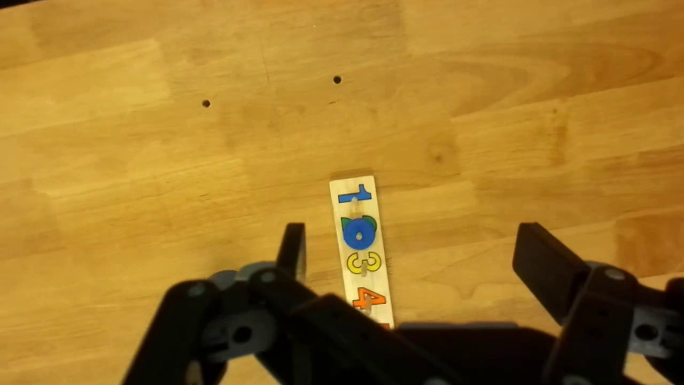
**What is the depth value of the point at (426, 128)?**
About 45.7 cm.

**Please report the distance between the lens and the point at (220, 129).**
About 47.4 cm.

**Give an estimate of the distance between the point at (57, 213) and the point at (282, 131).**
About 31.2 cm.

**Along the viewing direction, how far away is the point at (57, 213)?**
About 50.3 cm.

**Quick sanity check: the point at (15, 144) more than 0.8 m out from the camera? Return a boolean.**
False

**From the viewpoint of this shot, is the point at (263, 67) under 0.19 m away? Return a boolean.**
False

